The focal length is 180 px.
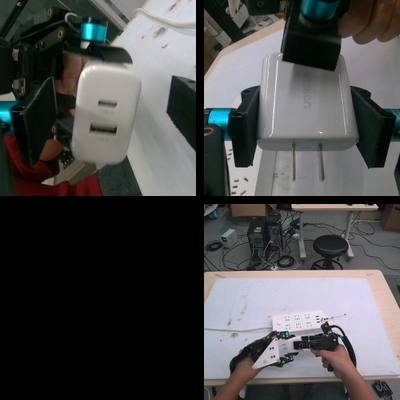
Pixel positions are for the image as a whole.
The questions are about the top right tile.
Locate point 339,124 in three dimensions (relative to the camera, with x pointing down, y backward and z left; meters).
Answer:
(0.012, -0.085, -0.018)

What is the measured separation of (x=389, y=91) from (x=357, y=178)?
107 mm

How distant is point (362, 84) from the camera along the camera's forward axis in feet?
0.794

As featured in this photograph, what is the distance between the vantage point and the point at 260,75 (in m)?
0.387

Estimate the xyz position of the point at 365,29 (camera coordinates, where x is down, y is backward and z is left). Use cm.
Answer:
(-6.3, -16.9, -5.8)

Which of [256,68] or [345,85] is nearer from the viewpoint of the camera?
[345,85]

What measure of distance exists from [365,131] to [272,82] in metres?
0.050

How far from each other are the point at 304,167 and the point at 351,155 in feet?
0.178

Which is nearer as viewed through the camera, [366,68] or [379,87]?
[379,87]

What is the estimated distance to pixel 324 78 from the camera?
9.5cm

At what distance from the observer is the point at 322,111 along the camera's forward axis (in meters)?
0.087

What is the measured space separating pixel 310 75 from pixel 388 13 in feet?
0.369

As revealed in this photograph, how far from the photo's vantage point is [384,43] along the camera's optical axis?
0.888ft

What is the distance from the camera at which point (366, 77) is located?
0.246m

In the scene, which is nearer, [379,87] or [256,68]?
[379,87]

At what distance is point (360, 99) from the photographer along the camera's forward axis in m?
0.089

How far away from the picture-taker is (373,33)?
6.65 inches
